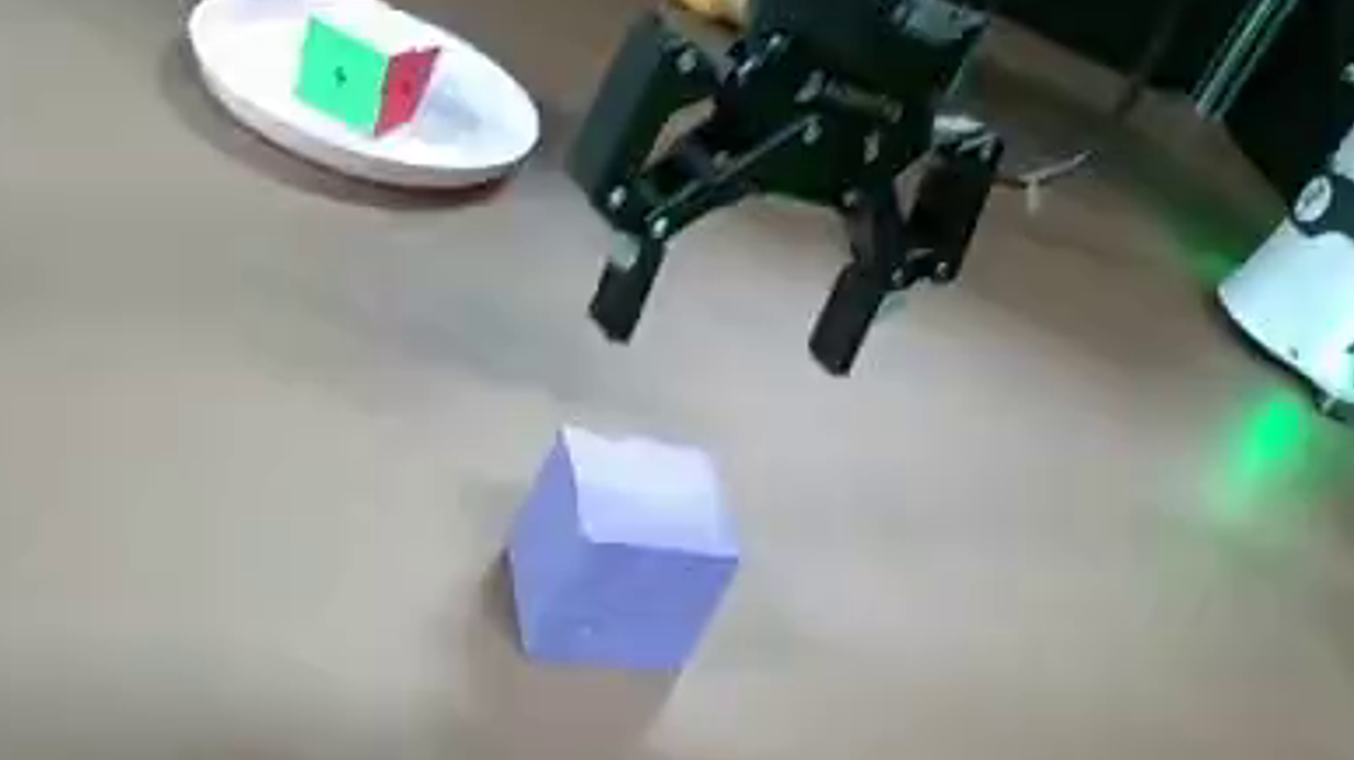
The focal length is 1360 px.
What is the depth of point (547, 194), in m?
0.758
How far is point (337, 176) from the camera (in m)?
0.673
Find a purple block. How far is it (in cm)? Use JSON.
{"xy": [621, 548], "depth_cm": 45.1}
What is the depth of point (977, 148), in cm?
47.7
